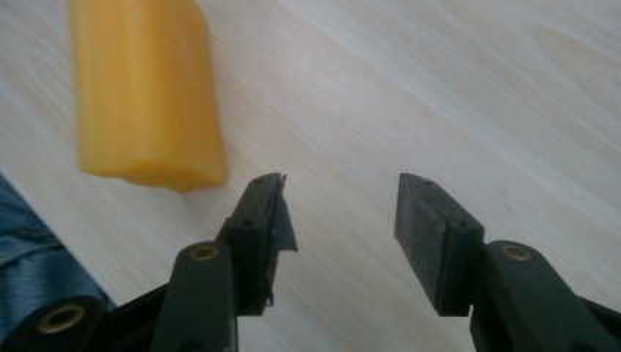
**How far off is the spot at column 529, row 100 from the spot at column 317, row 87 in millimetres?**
around 107 millimeters

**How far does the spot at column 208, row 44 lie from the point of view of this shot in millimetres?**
around 185 millimeters

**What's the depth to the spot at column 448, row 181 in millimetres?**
around 157 millimeters

